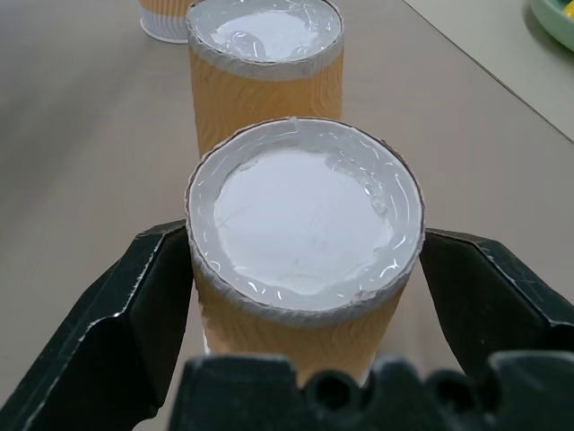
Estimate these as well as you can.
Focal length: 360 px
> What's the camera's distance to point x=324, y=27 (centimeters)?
Roughly 11.7 cm from the viewpoint.
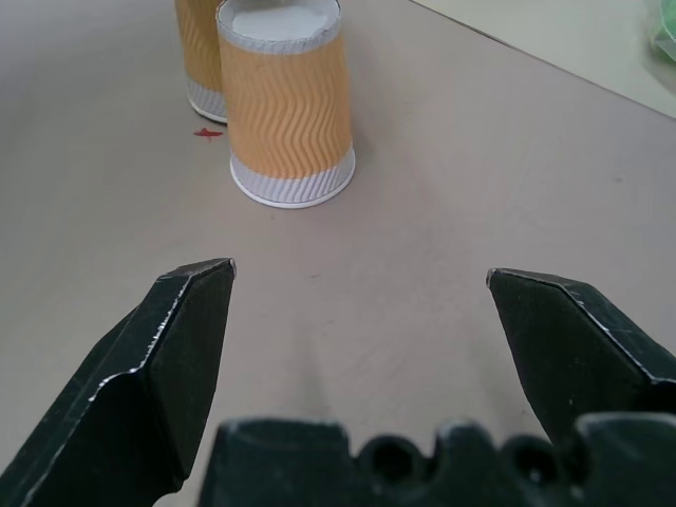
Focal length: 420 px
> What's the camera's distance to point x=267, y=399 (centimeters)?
Roughly 17.4 cm from the viewpoint.
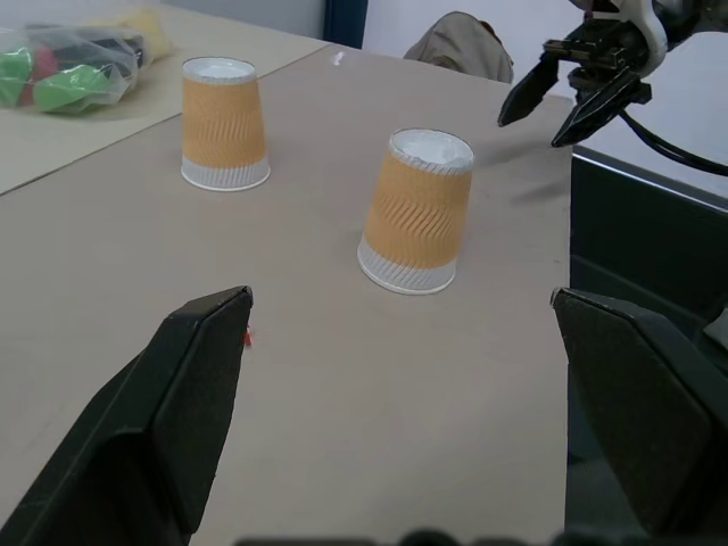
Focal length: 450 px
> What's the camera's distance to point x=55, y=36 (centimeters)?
Roughly 40.8 cm from the viewpoint.
